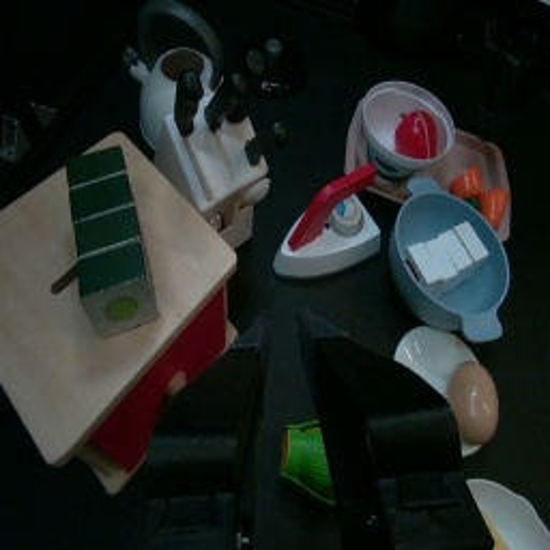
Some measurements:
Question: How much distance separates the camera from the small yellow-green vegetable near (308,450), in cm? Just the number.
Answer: 26.3

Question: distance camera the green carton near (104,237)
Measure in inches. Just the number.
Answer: 7.9

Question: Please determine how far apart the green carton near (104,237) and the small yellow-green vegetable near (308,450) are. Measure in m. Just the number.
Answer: 0.186

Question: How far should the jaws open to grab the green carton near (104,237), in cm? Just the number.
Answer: 3.7

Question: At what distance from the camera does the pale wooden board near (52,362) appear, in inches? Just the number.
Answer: 8.2

